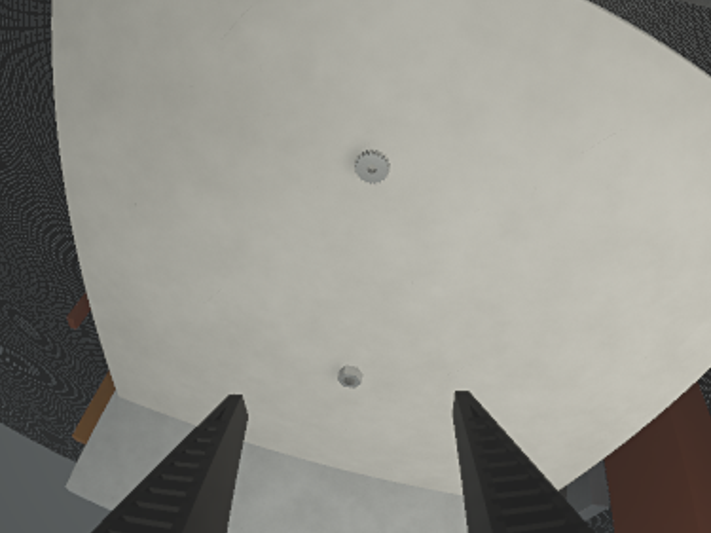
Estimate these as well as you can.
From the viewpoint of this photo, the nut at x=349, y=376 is 50.5 centimetres away.
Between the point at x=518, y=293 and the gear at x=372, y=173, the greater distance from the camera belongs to the point at x=518, y=293.
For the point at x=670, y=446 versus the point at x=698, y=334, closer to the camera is the point at x=698, y=334.
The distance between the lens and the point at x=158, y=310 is 51.3 centimetres.
